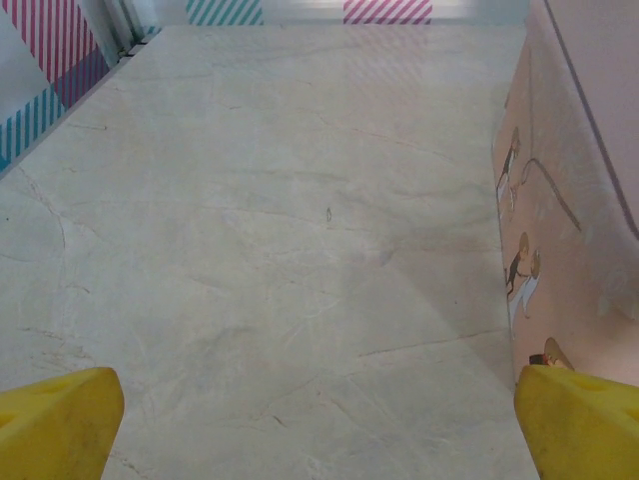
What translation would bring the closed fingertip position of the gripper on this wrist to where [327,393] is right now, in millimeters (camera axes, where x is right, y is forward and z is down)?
(5, 60, 24)

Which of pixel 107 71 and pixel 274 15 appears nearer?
pixel 274 15

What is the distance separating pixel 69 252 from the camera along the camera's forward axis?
0.214 meters

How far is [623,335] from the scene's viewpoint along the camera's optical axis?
86 millimetres

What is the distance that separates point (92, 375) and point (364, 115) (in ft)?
0.801

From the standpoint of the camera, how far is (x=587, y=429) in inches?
2.77

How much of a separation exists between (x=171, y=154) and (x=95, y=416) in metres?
0.214

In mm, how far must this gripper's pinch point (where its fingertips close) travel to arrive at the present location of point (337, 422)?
62

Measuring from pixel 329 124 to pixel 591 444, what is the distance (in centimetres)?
24.1

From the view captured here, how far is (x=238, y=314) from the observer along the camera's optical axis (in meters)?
0.179

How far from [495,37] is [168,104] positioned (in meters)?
0.292

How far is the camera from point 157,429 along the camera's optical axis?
0.149 metres

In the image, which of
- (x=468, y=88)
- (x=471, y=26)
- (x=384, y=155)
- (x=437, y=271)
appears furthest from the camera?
(x=471, y=26)

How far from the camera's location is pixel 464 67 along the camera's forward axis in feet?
1.035

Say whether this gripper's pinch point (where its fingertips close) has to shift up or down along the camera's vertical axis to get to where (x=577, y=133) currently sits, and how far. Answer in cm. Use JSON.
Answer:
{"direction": "up", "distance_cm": 6.6}

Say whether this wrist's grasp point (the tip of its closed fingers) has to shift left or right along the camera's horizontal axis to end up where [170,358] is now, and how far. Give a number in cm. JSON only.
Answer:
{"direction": "left", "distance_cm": 6.2}

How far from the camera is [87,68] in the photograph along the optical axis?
0.424 meters

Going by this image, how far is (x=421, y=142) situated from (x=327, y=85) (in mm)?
102

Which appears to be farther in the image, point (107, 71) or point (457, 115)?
point (107, 71)

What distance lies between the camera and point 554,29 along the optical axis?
0.496ft

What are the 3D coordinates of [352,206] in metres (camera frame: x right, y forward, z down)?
(0.022, 0.220, -0.019)

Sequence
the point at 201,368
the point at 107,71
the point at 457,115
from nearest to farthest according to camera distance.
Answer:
the point at 201,368, the point at 457,115, the point at 107,71

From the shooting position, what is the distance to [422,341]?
164mm

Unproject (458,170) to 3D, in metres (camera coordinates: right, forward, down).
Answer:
(0.086, 0.233, -0.042)

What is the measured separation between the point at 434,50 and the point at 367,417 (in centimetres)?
31.3

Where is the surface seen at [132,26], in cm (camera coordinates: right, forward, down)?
(-20.9, 44.7, -24.7)

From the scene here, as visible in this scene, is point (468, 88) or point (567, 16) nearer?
point (567, 16)
